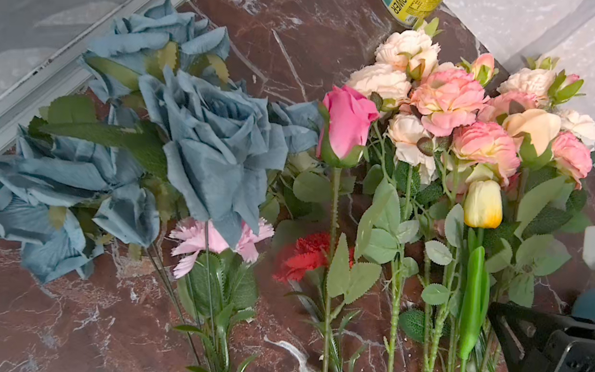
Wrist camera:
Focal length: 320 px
[request] Any idea how far the surface at (x=571, y=237) is from the surface at (x=471, y=57)? In centimetres, please. Use a full sentence.
[reply] The surface at (x=471, y=57) lies at a distance from the surface at (x=571, y=237) of about 27.4 cm.
[request] Depth to the surface at (x=471, y=57), please. In centimetres, please. Use a full sentence.
[reply] The surface at (x=471, y=57) appears at a camera distance of 47.3 cm.
[request] Give me the direct distance from the pink flowers at (x=467, y=132) to the surface at (x=232, y=205). In centimetres, please. Use a full sentence.
[reply] In the real scene, the pink flowers at (x=467, y=132) and the surface at (x=232, y=205) are separated by 25.2 cm, point to point.
[request] Can you tell how far the pink flowers at (x=467, y=132) is from the camera? In centimetres, please. Use a full sentence.
[reply] The pink flowers at (x=467, y=132) appears at a camera distance of 32.0 cm.
